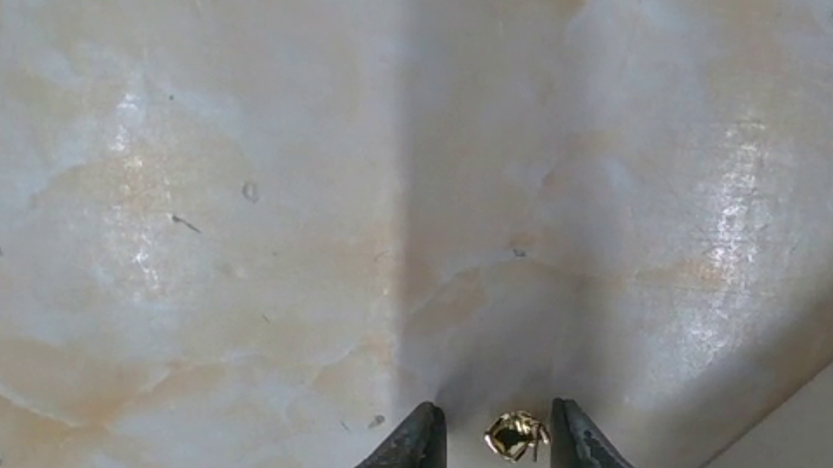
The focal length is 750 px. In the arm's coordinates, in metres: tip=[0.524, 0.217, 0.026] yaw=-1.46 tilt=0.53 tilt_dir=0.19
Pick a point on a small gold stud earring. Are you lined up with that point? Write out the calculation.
Small gold stud earring: pixel (518, 435)
Spot straight below the gripper: (497, 411)
Error right in the image ≈ 0.004 m
Error up in the image ≈ -0.006 m
Image right, in the arm's axes = (cos(yaw), sin(yaw)) = (cos(-1.46), sin(-1.46)) = (0.111, -0.994)
Image up, in the arm's axes = (-sin(yaw), cos(yaw)) = (0.994, 0.111)
Move = error right × image right + error up × image up = 0.004 × (0.111, -0.994) + (-0.006) × (0.994, 0.111) = (-0.006, -0.005) m
New position = tip + move = (0.524, 0.217) + (-0.006, -0.005) = (0.518, 0.212) m
Distance to move = √((-0.006)² + (-0.005)²) = 0.008 m
Lined up (within 0.02 m)? 0.008 < 0.02, so yes
